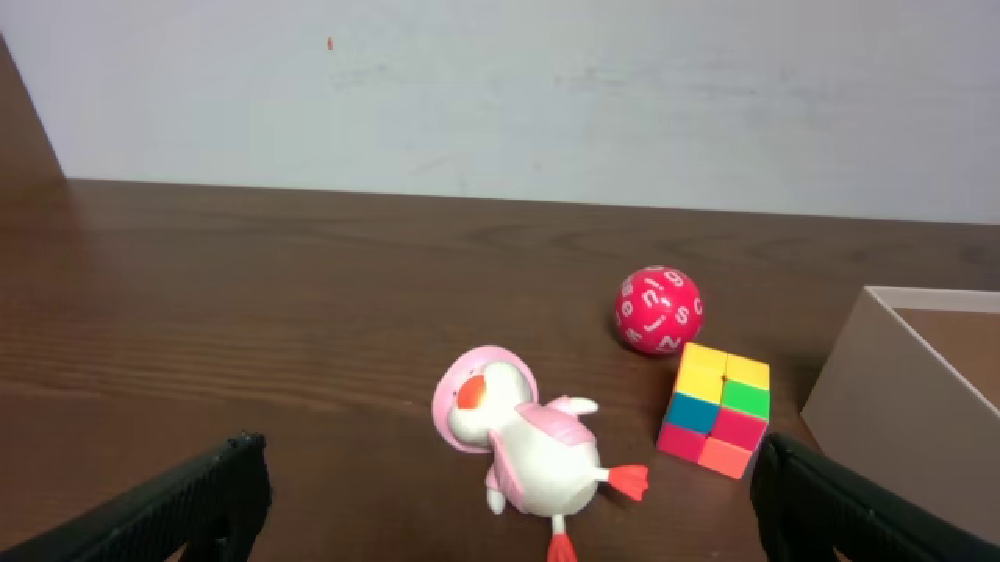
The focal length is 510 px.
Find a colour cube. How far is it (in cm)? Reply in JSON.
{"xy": [713, 428], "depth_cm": 27.8}
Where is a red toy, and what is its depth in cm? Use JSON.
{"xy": [658, 303], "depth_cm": 34.5}
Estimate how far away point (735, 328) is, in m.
0.414
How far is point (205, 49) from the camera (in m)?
0.519
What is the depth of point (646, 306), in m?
0.347
